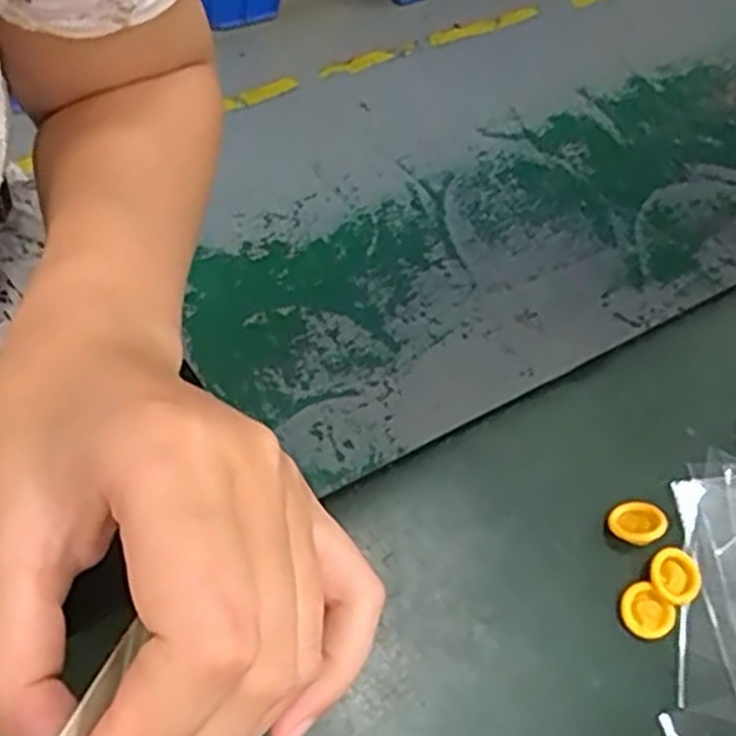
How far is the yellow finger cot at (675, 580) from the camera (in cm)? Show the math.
Edges: (675, 547), (675, 606)
Physical size ≈ 2.2 cm
Size in the image = 606 - 547 = 59 px
Focal length ≈ 820 px
Distance = focal length × physical size / size in the image = 820 × 2.2 / 59 = 30.6 cm
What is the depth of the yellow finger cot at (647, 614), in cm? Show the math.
Edges: (623, 591), (668, 634)
Physical size ≈ 2.3 cm
Size in the image = √((668 - 623)² + (634 - 591)²) = 62 px
Distance = focal length × physical size / size in the image = 820 × 2.3 / 62 = 30.4 cm
